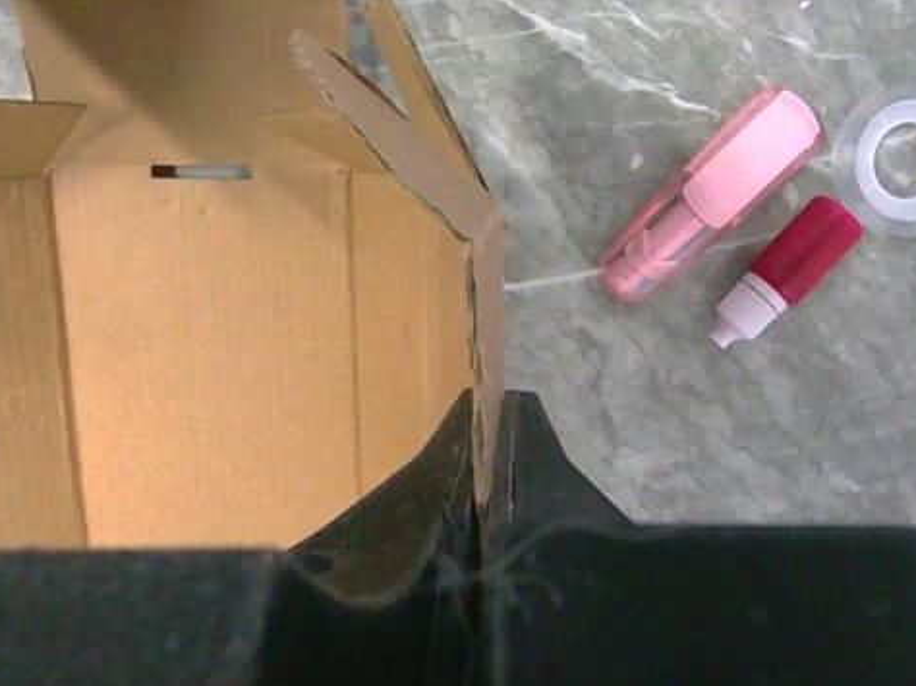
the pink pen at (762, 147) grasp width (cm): 2.4
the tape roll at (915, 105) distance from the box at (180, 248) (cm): 24.0
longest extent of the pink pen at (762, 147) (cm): 8.6
